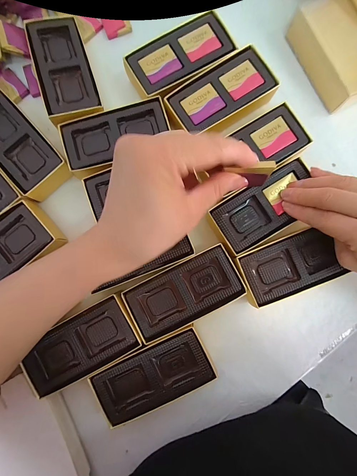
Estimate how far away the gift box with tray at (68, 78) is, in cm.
26.1
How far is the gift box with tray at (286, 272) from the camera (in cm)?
24.8
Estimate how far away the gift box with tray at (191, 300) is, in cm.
24.8
